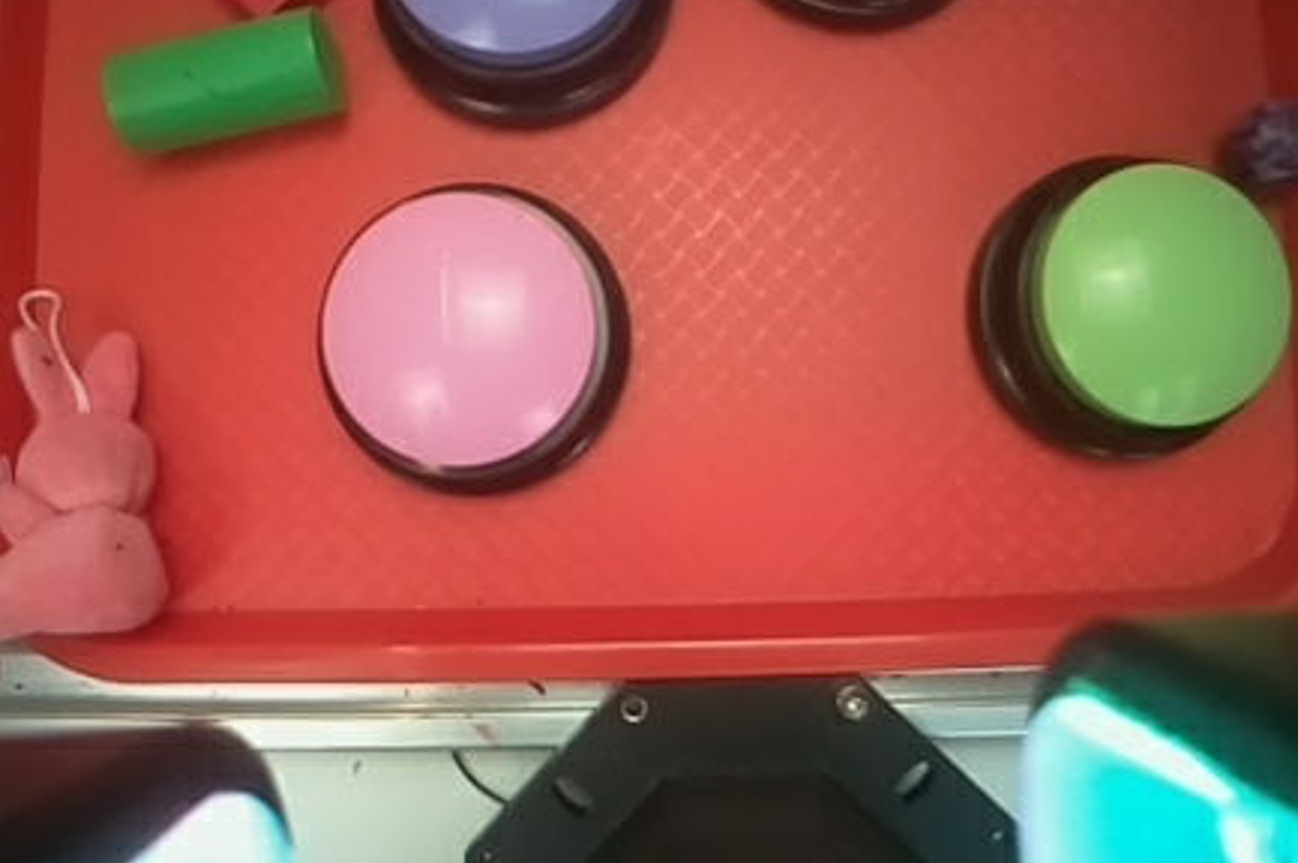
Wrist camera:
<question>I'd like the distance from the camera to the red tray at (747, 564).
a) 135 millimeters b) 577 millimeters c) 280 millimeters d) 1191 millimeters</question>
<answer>c</answer>
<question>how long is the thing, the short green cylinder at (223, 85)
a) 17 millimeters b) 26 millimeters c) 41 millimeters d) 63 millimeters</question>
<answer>d</answer>
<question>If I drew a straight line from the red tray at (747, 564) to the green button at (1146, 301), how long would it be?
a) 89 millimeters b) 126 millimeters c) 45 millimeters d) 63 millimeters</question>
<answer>b</answer>
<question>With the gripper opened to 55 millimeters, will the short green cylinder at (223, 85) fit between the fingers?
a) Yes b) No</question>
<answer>a</answer>
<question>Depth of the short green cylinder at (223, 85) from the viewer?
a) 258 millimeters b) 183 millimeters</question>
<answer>a</answer>
